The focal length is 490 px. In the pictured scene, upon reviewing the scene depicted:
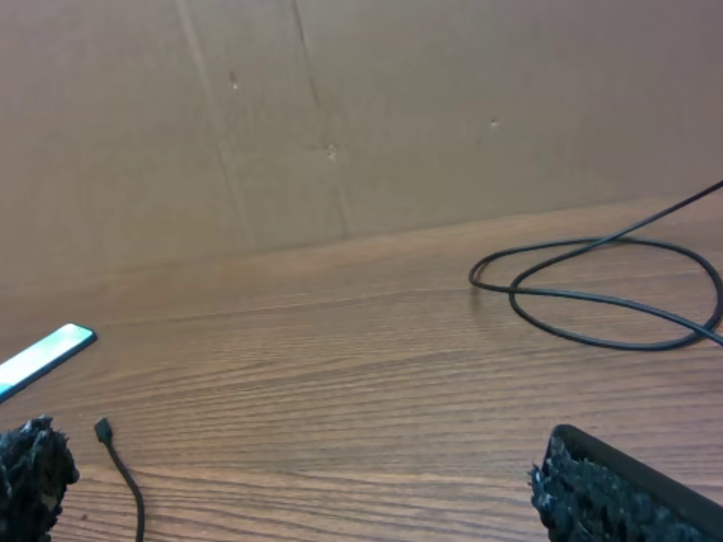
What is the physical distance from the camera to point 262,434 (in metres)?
0.362

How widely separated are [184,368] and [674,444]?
38.6cm

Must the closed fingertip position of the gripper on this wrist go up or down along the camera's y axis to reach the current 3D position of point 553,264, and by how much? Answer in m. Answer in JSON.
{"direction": "up", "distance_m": 0.041}

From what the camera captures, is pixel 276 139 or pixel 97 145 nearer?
pixel 276 139

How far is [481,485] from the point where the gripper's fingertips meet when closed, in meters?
0.232

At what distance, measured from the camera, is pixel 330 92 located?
57.8 cm

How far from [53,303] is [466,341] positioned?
1.995ft

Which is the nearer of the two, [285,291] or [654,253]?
[654,253]

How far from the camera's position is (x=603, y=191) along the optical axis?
0.582 metres

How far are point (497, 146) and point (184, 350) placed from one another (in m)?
0.414

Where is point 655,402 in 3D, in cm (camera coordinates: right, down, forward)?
(18.2, 8.2, 32.4)

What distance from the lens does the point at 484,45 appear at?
532 mm

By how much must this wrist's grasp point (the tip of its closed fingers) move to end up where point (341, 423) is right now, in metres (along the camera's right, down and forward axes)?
(-0.005, 0.077, 0.263)

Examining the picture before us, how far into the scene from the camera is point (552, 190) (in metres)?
0.590

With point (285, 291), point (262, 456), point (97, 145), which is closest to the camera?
point (262, 456)

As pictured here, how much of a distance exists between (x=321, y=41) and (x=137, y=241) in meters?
0.404

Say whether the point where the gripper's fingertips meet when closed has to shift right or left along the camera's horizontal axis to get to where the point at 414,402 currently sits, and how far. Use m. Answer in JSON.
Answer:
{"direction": "right", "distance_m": 0.048}

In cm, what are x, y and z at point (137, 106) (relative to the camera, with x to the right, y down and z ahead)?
(-29.9, -22.1, 62.1)

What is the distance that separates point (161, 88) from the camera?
605 mm

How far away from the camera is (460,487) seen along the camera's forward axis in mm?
294

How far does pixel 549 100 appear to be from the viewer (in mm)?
547

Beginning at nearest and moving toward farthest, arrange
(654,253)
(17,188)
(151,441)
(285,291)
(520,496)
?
(520,496)
(151,441)
(654,253)
(285,291)
(17,188)

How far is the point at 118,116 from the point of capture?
631 mm

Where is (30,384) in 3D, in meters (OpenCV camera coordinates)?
(-0.357, 0.123, 0.490)

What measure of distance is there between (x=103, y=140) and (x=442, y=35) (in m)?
0.470

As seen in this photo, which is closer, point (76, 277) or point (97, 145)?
point (97, 145)

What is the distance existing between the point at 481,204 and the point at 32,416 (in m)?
0.539
